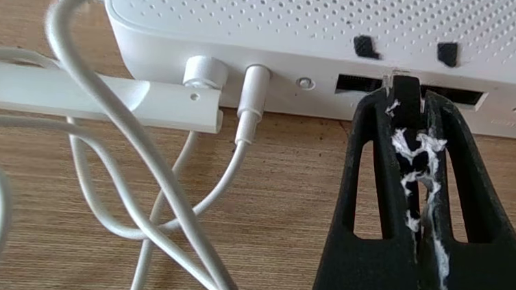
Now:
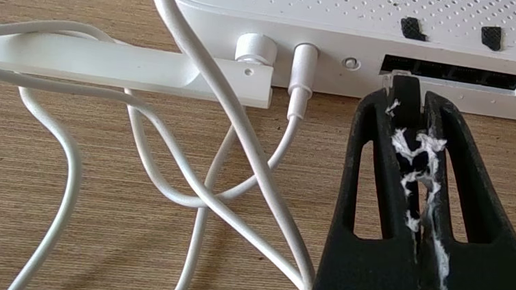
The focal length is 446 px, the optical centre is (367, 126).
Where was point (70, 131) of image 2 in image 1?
[8, 161]
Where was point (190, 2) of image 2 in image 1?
[133, 25]
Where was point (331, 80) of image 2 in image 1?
[286, 100]
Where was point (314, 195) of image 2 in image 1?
[268, 219]
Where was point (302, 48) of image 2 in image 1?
[253, 69]
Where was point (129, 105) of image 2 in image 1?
[71, 134]
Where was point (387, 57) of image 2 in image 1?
[341, 77]
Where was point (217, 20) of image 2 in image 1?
[163, 43]
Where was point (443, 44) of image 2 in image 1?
[398, 62]
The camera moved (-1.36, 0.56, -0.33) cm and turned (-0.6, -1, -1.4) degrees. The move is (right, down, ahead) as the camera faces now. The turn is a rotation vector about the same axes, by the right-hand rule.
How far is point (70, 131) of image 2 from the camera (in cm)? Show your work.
Match in image 1: (8, 161)
Lens distortion: small
Without the rotation = (8, 161) rotated by (0.6, 1, 1.4) degrees = (20, 147)
Parallax in x = 20 - 70 = -50 px
Pixels from centre = 20 - 367 = -347 px
Depth = (focal length * move right - pixels from centre * move ahead) / parallax = (446 * (-1.36) - (-347) * (-0.33)) / (-50) = (-606.56 - 114.51) / (-50) = -721.07 / (-50) = 14.4 cm
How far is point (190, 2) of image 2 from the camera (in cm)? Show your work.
Match in image 1: (133, 25)
Lens distortion: small
Without the rotation = (133, 25) rotated by (0.6, 1, 1.4) degrees = (145, 15)
Parallax in x = 145 - 190 = -45 px
Pixels from centre = 145 - 367 = -222 px
Depth = (focal length * move right - pixels from centre * move ahead) / parallax = (446 * (-1.36) - (-222) * (-0.33)) / (-45) = (-606.56 - 73.26) / (-45) = -679.82 / (-45) = 15.1 cm
